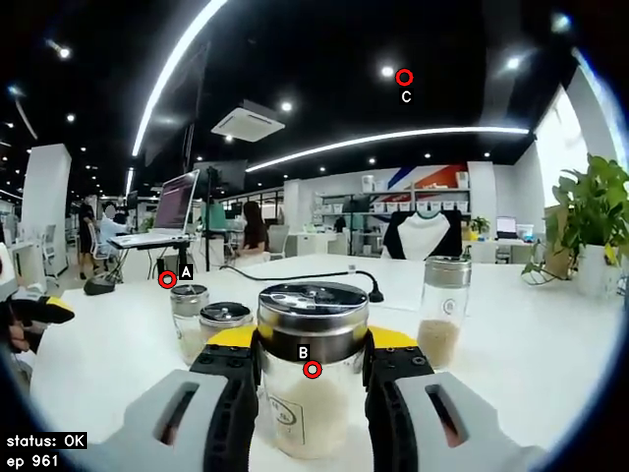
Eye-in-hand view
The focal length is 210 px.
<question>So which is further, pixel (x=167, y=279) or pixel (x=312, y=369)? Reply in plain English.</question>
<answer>Checking pixel (x=167, y=279) against pixel (x=312, y=369), the farther from the camera turns out to be pixel (x=167, y=279).</answer>
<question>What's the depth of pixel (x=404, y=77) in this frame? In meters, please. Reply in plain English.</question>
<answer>From the look of it, pixel (x=404, y=77) is 2.01 metres from the camera.</answer>
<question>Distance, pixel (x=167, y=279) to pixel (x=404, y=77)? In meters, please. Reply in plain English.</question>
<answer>Straight-line distance, pixel (x=167, y=279) to pixel (x=404, y=77): 3.23 metres.</answer>
